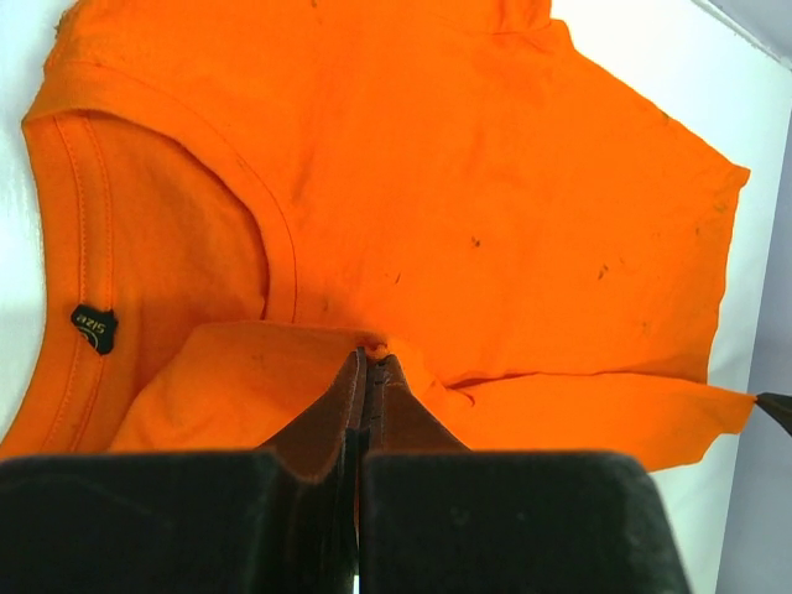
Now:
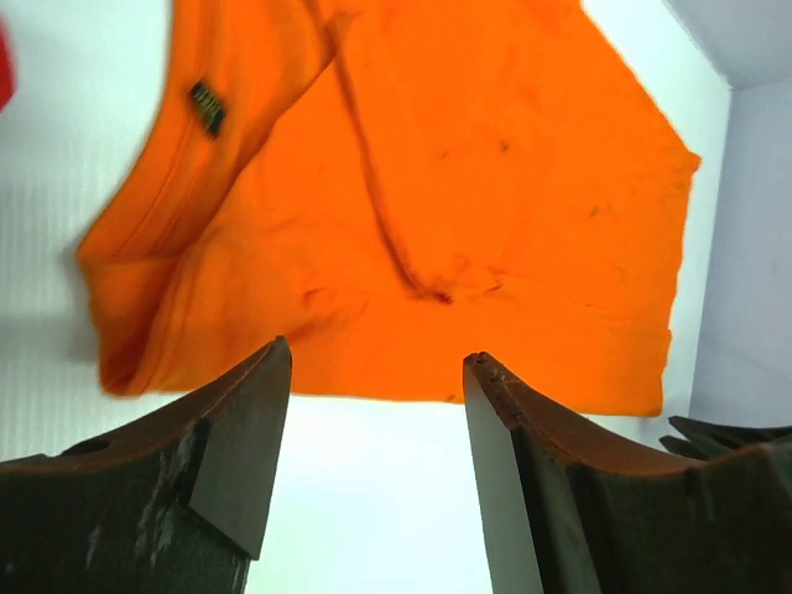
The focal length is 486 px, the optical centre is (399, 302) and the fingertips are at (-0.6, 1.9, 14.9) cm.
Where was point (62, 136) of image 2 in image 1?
out of view
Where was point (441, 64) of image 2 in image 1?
[384, 183]
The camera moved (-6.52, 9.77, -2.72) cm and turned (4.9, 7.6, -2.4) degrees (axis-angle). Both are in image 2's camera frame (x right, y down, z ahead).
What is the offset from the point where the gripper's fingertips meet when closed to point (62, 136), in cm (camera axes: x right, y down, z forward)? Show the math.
Match in image 1: out of view, so can't triangulate
Depth ≈ 16.9 cm
Right of the camera ≈ -11.9 cm
Down from the camera ≈ -5.9 cm
Offset = (right, down, depth) - fingertips = (-11.9, -5.9, 16.9) - (-0.6, 1.9, 14.9) = (-11.3, -7.8, 2.0) cm
Between the fingers? no
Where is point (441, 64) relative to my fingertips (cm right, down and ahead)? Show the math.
Match in image 1: (384, 183)
Lens distortion: small
With the camera's turn undone = (384, 183) rotated by (-4.9, -7.6, 2.4) degrees = (324, 223)
Parallax in y = 223 - 64 = 159 px
Pixels from centre = 223 - 302 = -79 px
Depth = (focal length × move down - pixels from centre × move ahead) / parallax = (486 × 9.77 - (-79) × (-2.72)) / 159 = (4748.22 - 214.88) / 159 = 4533.34 / 159 = 28.5 cm
Right of the camera = (x - centre x) × depth / focal length = (441 - 399) × 28.5 / 486 = 2.5 cm
Down from the camera = (y - centre y) × depth / focal length = (64 - 302) × 28.5 / 486 = -14.0 cm
Offset = (right, down, depth) - fingertips = (2.5, -14.0, 28.5) - (-0.6, 1.9, 14.9) = (3.1, -15.9, 13.6) cm
Between the fingers? no
